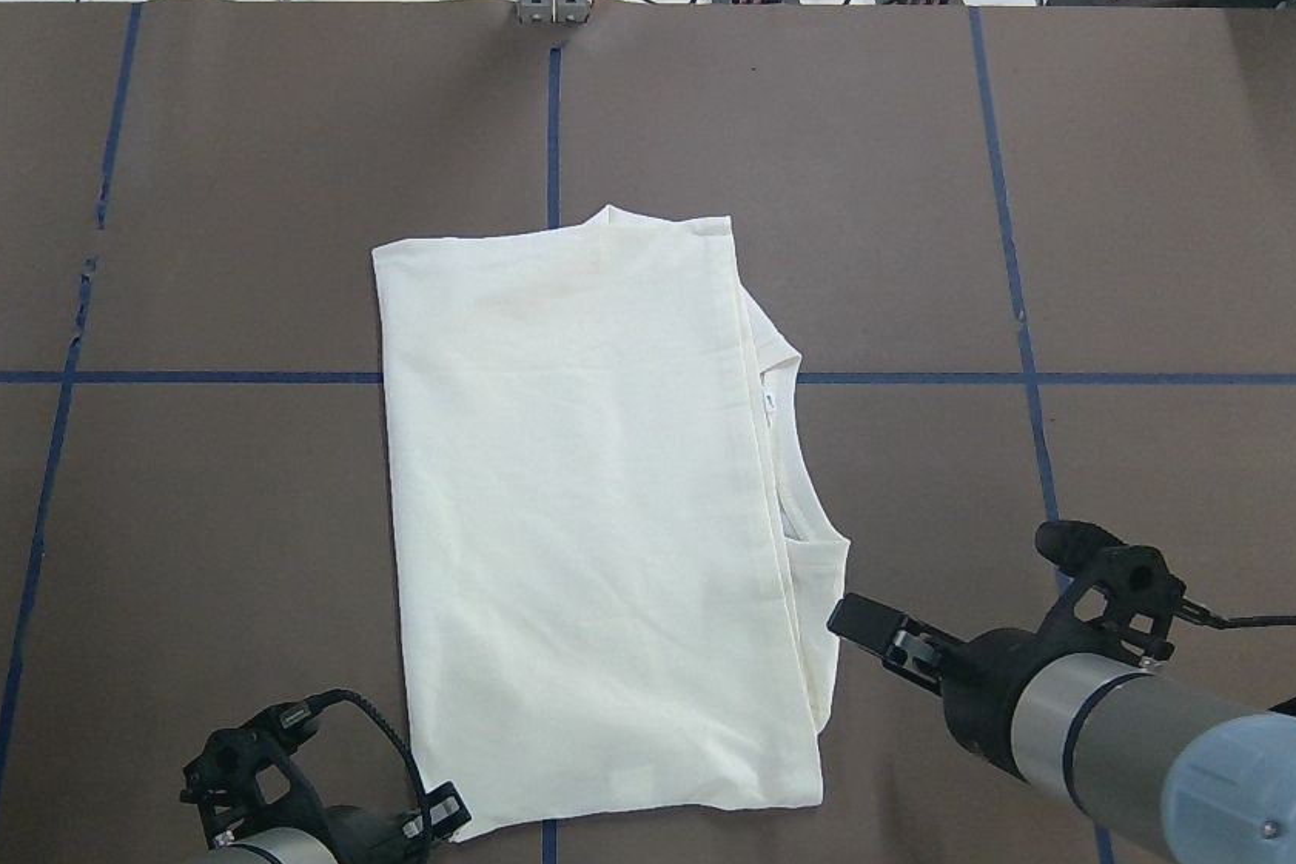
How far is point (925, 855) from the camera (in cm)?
76.6
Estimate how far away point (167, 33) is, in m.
1.02
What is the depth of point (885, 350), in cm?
90.8
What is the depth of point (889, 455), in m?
0.88
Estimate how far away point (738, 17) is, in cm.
103.7
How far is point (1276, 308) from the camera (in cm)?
93.4
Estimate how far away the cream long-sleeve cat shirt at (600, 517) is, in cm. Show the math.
Real size ≈ 32.3 cm
Endpoints: (395, 536), (805, 498)
Size in the image = sqrt((805 - 395)^2 + (536 - 498)^2) = 412 px
Focal length ≈ 1080 px
Distance from the camera = focal length * real size / size in the image = 1080 * 32.3 / 412 = 84.7 cm
